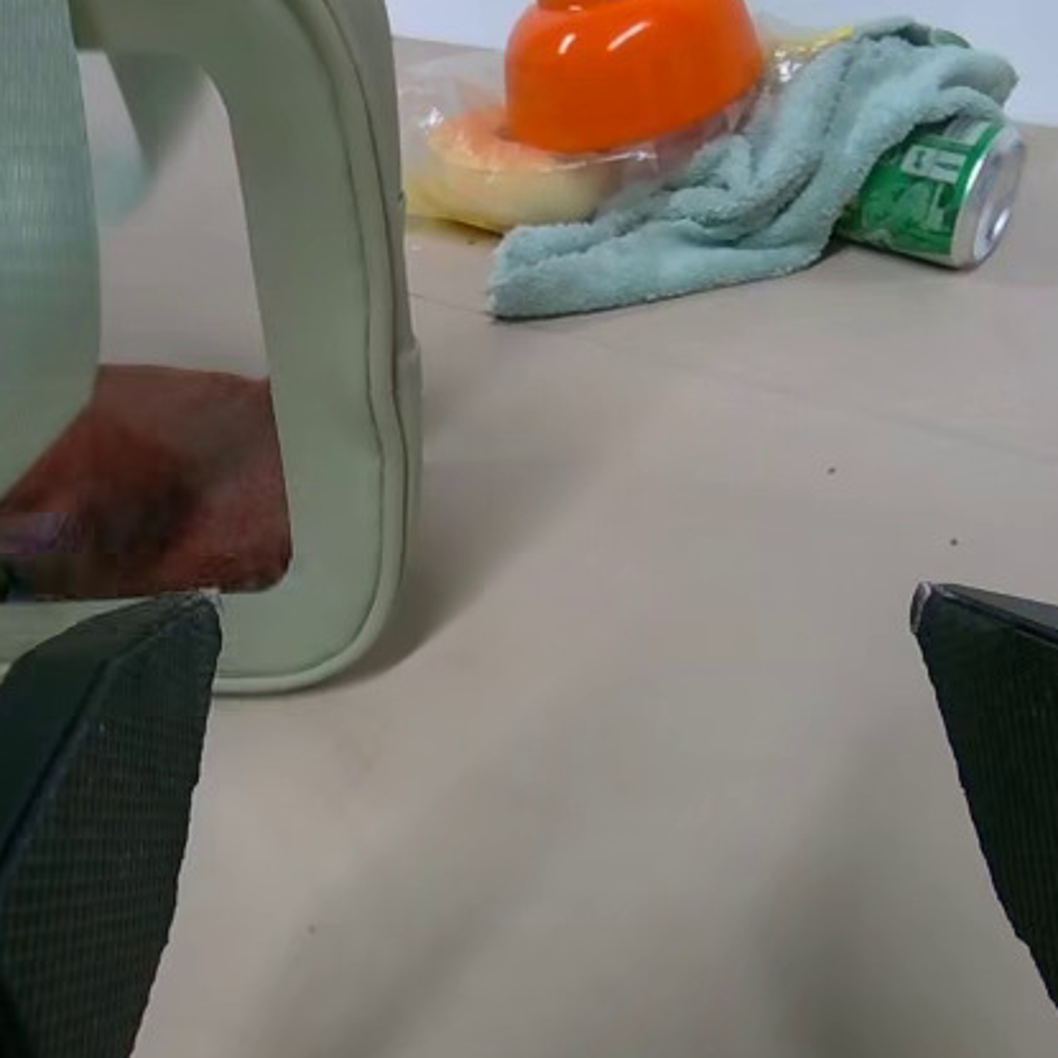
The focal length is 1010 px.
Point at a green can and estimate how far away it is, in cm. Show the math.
Position in the image: (929, 184)
Endpoints: (912, 259), (953, 117)
Span in the image = √((953 − 912)² + (259 − 117)²) = 148 px
True span ≈ 5.4 cm
Depth = focal length × true span / span in the image = 1010 × 5.4 / 148 = 36.9 cm
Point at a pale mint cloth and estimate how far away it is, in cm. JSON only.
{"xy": [791, 159], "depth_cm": 37.0}
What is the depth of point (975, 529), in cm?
26.5
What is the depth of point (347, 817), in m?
0.198
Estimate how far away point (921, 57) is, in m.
0.392
